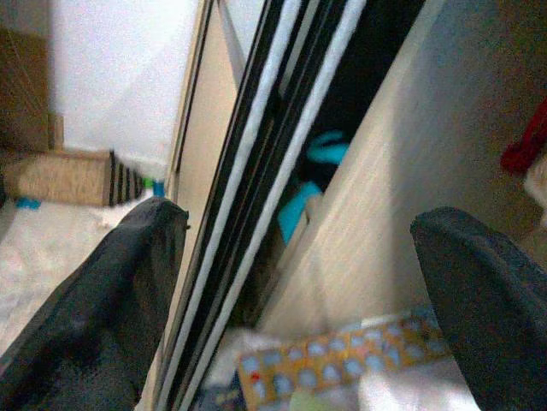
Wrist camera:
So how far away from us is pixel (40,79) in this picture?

approximately 97.0cm

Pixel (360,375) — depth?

approximately 52.2cm

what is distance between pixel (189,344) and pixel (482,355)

approximately 52.7cm

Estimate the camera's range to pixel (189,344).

approximately 53.2cm

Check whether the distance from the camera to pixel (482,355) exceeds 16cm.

no

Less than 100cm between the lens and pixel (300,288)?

yes

